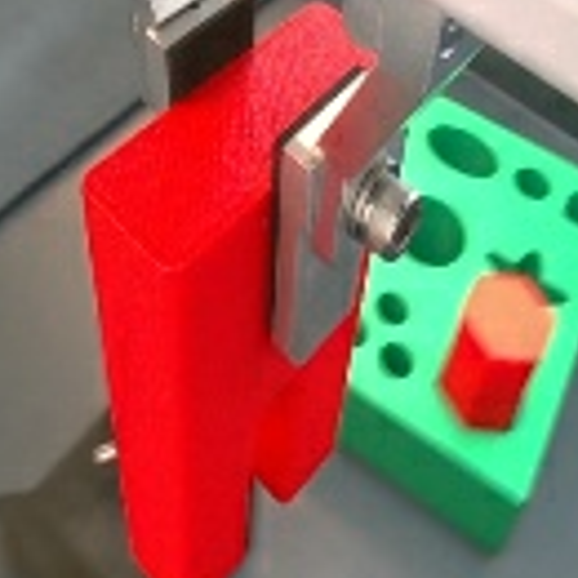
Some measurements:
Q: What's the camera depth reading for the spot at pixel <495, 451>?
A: It's about 41.0 cm away.
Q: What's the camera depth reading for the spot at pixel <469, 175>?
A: It's about 57.3 cm away.
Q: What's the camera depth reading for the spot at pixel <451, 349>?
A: It's about 41.1 cm away.
